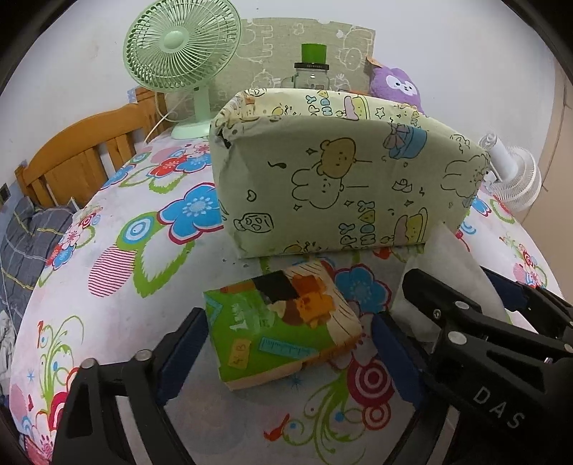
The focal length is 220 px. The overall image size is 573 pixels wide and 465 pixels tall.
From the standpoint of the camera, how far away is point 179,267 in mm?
153

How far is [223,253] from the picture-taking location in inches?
6.42

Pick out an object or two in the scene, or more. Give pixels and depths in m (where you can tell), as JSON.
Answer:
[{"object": "wooden headboard", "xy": [82, 150]}, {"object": "green desk fan", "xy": [179, 61]}, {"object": "pale green cartoon-print fabric box", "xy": [344, 179], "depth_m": 0.111}, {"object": "soft colourful cloth block", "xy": [283, 322], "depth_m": 0.099}]

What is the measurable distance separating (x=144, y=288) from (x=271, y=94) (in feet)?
0.712

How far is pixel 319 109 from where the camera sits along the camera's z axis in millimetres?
203

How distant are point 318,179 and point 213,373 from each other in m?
0.119

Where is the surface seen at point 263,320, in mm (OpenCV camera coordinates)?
(-12, 33, 100)

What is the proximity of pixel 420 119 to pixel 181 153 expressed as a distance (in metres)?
0.349

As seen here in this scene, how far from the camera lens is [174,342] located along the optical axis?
3.00 inches

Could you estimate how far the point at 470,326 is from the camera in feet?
0.188

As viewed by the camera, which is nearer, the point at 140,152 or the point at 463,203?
the point at 463,203

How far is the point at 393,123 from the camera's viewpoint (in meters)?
0.090

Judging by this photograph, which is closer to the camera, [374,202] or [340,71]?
[374,202]

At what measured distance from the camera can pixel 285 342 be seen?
0.093m

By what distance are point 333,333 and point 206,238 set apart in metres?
0.128

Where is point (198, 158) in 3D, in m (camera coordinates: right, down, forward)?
(-0.135, -0.138, 0.291)

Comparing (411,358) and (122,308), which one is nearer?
(411,358)

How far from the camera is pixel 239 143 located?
0.086 metres
